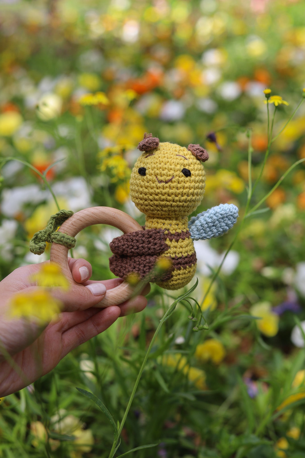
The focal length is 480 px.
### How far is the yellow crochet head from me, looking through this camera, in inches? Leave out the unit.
13.0

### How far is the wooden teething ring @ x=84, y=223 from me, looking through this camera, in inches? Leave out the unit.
13.3

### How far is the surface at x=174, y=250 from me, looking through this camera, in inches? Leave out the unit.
13.4

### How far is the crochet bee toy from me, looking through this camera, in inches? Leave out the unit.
13.5

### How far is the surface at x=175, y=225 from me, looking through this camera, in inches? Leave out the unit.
13.7

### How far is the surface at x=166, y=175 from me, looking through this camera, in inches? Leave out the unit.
13.0

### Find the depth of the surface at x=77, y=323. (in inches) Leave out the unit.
14.8

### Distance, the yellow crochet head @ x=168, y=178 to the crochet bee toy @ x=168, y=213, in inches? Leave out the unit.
1.1

